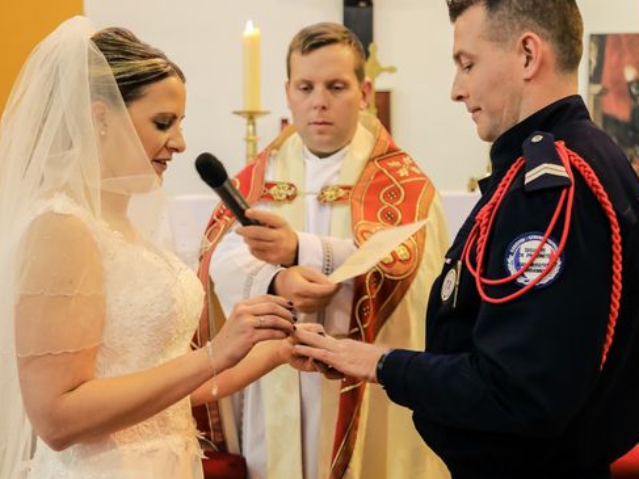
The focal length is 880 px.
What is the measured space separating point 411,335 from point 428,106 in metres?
5.02

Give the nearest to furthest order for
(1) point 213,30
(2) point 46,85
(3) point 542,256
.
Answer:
(3) point 542,256 < (2) point 46,85 < (1) point 213,30

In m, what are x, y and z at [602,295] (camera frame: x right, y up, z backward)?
(0.44, -0.09, -1.37)

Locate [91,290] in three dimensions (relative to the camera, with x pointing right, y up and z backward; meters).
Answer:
(-0.41, -0.09, -1.54)

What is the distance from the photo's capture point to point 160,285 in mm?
1677

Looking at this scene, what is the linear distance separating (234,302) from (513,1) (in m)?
1.31

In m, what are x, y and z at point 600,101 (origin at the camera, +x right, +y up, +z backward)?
(2.49, 1.22, -7.91)

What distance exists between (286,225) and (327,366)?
0.50 m

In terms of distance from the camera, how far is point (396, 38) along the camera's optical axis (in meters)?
7.40

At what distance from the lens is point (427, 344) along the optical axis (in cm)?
172

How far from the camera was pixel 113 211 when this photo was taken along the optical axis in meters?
1.77

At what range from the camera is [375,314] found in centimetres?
255

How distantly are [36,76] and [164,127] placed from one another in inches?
10.3

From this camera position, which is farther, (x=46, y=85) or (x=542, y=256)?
(x=46, y=85)

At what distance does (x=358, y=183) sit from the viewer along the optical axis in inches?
107

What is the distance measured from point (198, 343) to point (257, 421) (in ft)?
1.00

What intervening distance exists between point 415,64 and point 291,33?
3.49 feet

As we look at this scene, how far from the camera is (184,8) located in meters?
7.31

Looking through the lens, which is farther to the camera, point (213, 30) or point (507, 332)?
point (213, 30)

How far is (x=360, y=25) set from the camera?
23.8 feet

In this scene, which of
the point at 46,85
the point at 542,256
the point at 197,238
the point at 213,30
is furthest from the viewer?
the point at 213,30

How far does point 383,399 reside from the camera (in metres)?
2.63

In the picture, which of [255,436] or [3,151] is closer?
[3,151]
